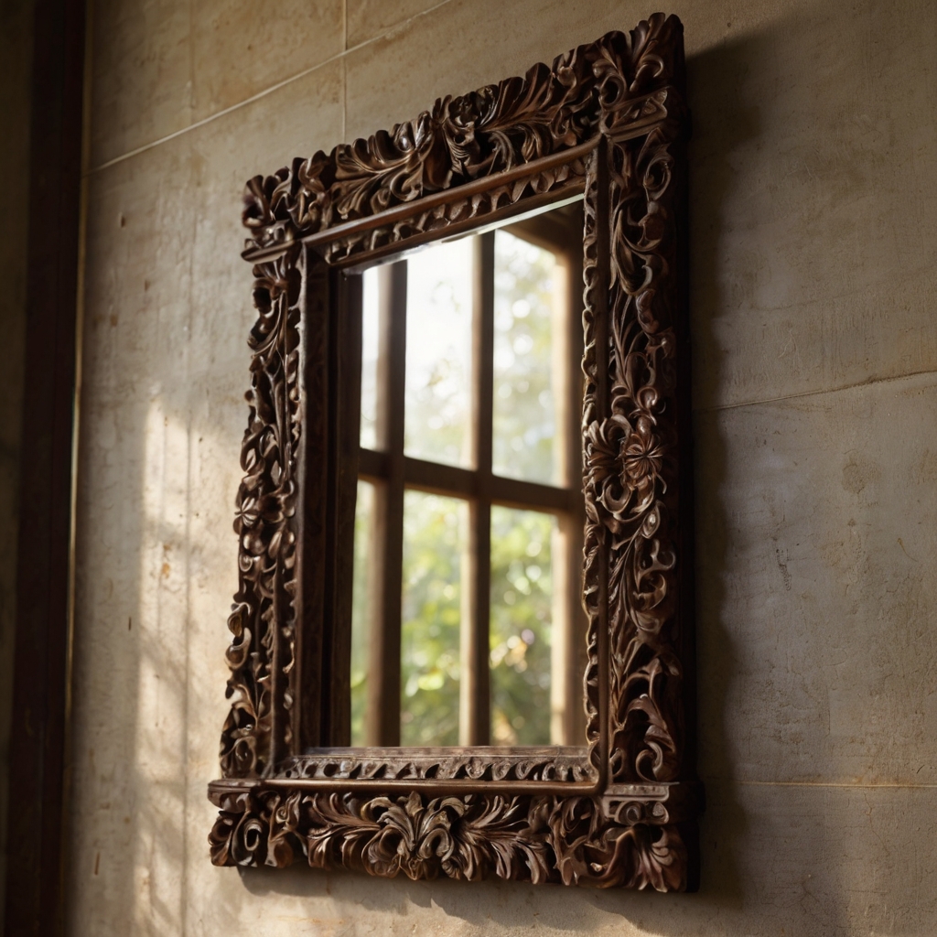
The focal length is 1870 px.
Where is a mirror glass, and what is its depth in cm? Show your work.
Location: (474, 490)
Opposite edges: (459, 744), (485, 231)
Size in the image = √((485 - 459)² + (744 - 231)²) = 514 px
Physical size ≈ 56.7 cm
Depth = focal length × physical size / size in the image = 1870 × 56.7 / 514 = 206.3 cm
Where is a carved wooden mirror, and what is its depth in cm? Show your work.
Location: (471, 493)
Opposite edges: (438, 873), (511, 80)
Size in the image = √((511 - 438)² + (873 - 80)²) = 796 px
Physical size ≈ 86.9 cm
Depth = focal length × physical size / size in the image = 1870 × 86.9 / 796 = 204.1 cm
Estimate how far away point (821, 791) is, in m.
1.761
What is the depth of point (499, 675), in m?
2.005
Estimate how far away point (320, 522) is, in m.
2.166
